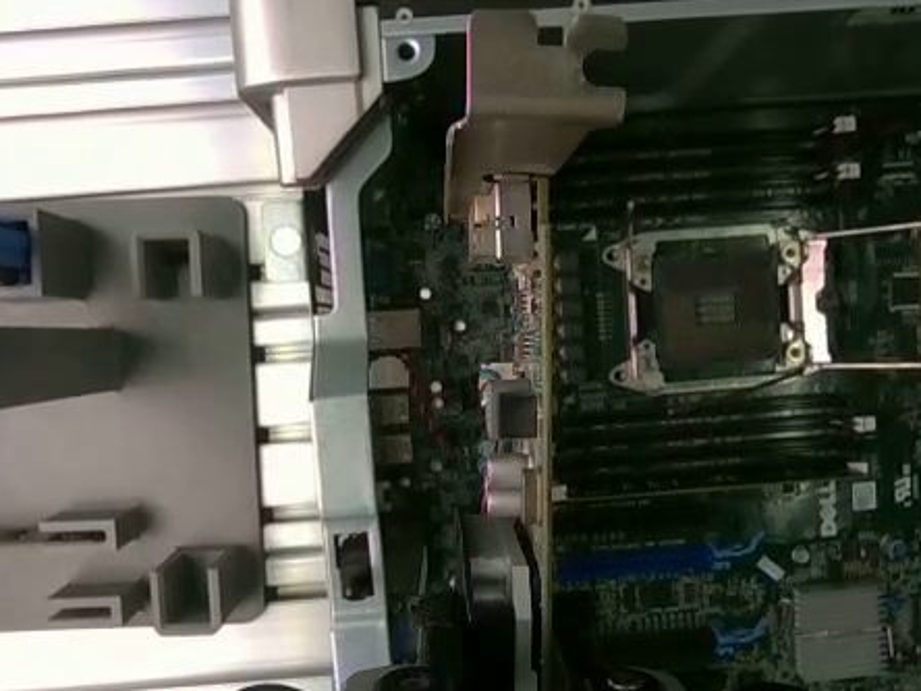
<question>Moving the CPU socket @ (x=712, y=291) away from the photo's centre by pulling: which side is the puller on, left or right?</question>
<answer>right</answer>
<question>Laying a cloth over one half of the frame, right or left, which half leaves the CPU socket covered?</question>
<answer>right</answer>
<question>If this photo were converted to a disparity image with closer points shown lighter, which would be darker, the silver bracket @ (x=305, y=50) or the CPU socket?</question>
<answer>the CPU socket</answer>
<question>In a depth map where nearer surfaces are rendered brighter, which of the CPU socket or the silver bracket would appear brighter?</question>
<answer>the silver bracket</answer>
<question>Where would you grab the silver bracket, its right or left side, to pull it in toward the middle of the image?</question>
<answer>right</answer>
